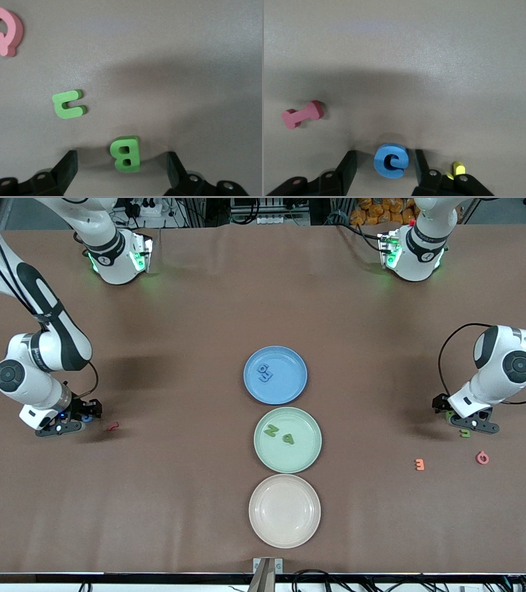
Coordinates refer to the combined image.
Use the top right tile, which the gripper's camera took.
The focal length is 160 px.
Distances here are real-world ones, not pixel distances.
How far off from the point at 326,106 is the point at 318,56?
44mm

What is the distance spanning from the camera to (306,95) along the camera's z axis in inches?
5.59

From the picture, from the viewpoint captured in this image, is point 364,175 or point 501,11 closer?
point 501,11

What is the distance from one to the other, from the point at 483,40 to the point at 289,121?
0.589ft

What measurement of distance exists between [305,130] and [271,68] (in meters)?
0.06

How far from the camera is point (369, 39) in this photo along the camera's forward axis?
0.440 feet

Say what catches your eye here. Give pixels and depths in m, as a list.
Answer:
- dark red letter (302, 114): 0.138 m
- yellow letter (457, 169): 0.142 m

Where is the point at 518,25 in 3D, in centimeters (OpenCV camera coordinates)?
(10.1, -5.9, 13.1)

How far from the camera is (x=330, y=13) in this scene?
0.432 feet

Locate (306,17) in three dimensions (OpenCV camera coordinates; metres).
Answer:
(-0.073, -0.066, 0.133)

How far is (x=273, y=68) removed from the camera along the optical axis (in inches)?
5.47

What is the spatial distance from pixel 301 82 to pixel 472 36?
0.495 ft

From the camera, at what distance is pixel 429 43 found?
0.13m

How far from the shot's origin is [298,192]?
0.10 metres

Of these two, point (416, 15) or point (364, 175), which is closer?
point (416, 15)

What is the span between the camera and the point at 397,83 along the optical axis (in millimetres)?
139

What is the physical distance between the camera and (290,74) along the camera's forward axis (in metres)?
0.14
